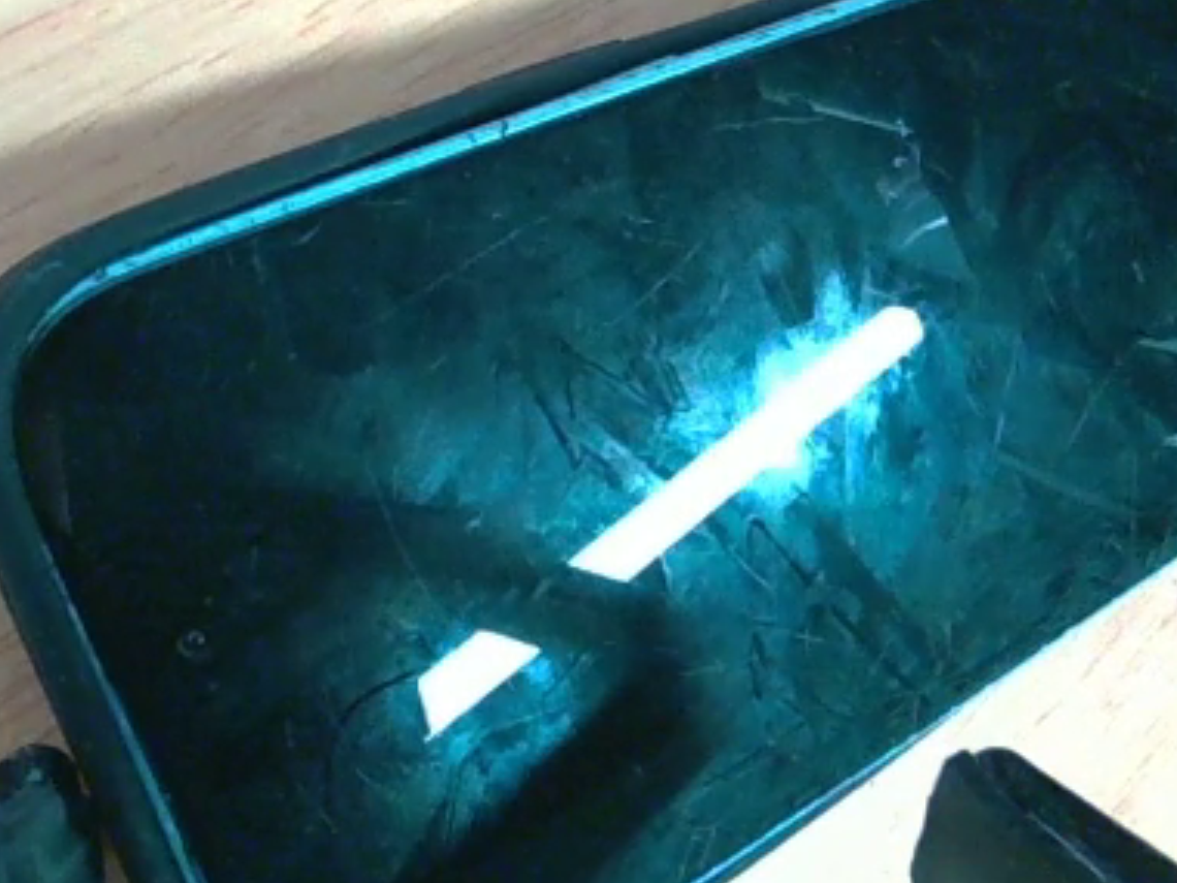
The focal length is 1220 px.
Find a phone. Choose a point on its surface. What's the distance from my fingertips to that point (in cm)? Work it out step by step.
Where the fingertips would meet: pixel (515, 814), depth ≈ 9.5 cm
Phone: pixel (500, 494), depth ≈ 10.3 cm
Forward = object depth − fingertip depth = 10.3 − 9.5 = 0.8 cm
Right of the fingertips ≈ -0.1 cm
Down from the fingertips ≈ -2.5 cm
Total distance = √(forward² + right² + down²) = √(0.8² + (-0.1)² + (-2.5)²) = 2.6 cm
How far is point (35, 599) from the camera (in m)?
0.088
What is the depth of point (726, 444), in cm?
11.1
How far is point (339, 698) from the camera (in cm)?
9.8
